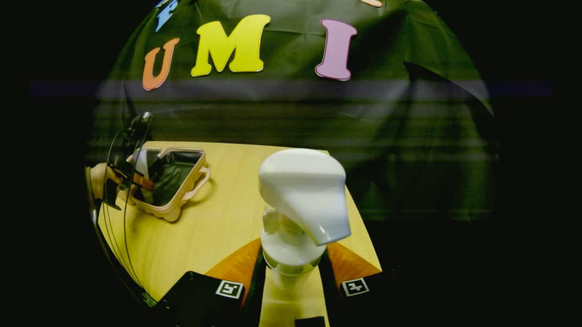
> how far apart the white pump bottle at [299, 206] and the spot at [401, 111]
~99.2cm.
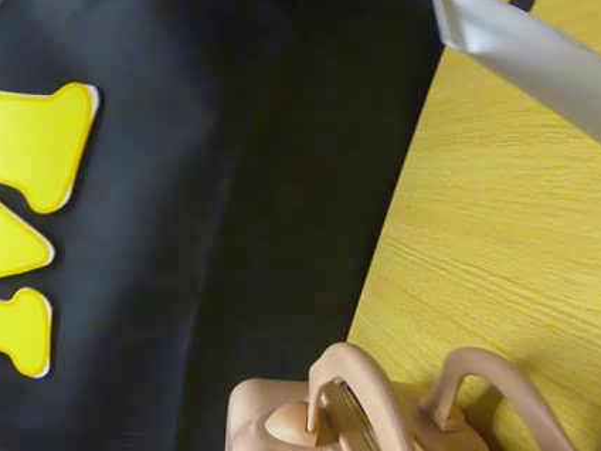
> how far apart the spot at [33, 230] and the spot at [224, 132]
~22.2cm.
